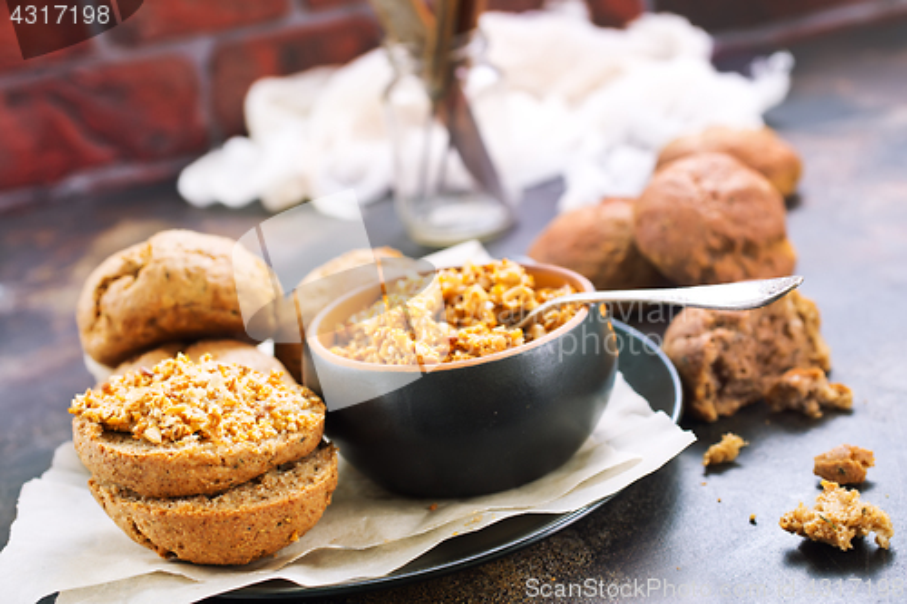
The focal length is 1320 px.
(1) I'd like the real length of the baked pastry located at (x=193, y=427), please. Measure in inches.
Solution: 3.3 inches
(2) Tell me the width of the dark ceramic bowl in the real world. Measure in inches.
Solution: 3.9 inches
(3) how far away is the baked pastry located at (x=193, y=427) from the camera in this shot
Measure in inches.
Solution: 17.0 inches
